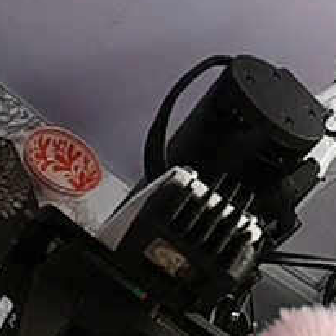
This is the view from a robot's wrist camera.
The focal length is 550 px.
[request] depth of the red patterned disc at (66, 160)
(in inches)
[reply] About 30.8 inches from the camera.
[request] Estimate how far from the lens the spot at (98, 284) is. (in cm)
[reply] 21.3 centimetres, roughly.
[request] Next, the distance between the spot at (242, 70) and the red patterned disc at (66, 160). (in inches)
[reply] I get 21.9 inches.
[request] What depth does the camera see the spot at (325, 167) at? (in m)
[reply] Depth: 0.379 metres.
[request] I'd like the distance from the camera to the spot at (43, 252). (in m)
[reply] That's 0.224 metres.
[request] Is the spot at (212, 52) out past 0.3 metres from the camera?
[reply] Yep
